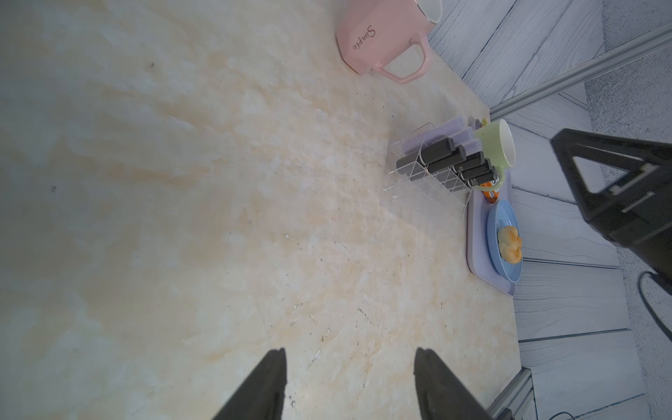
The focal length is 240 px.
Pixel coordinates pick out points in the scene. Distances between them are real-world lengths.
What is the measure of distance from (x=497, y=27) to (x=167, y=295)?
0.727 metres

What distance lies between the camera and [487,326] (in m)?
0.507

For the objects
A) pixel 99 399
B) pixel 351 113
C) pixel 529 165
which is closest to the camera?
pixel 99 399

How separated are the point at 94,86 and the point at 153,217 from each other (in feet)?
0.279

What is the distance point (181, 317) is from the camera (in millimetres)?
165

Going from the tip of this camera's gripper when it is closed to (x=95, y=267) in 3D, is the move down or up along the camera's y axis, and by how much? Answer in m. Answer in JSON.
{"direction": "up", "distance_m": 0.025}

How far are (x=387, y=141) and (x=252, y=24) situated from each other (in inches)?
8.28

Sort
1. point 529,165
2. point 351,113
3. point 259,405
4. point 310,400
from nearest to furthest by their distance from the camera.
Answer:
point 259,405 < point 310,400 < point 351,113 < point 529,165

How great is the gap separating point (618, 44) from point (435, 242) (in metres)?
0.705

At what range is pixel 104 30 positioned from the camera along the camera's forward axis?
158mm

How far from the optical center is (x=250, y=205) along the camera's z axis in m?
0.207

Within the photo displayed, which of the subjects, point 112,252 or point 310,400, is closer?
point 112,252

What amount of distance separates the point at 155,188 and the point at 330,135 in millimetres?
181

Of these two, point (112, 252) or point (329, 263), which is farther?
point (329, 263)

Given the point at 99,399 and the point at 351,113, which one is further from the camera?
the point at 351,113

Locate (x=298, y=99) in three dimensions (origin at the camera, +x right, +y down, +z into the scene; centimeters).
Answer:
(-5.0, -12.6, 25.7)

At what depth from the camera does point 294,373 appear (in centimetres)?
21.4

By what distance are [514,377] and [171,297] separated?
2.461ft

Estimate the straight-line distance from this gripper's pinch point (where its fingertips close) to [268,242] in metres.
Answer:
0.141

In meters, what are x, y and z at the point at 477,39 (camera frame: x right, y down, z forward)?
(0.302, -0.390, 0.533)

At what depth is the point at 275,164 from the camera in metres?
0.228

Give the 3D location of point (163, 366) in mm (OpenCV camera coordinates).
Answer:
(-120, 89, 155)

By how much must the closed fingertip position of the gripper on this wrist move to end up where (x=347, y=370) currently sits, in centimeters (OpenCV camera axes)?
(0.4, 9.8, 15.8)

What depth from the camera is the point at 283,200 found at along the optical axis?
229 millimetres

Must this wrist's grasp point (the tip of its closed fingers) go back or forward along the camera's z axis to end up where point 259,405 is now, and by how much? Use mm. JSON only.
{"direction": "back", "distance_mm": 30}

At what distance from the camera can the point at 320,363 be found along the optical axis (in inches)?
9.15

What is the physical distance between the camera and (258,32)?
0.235 meters
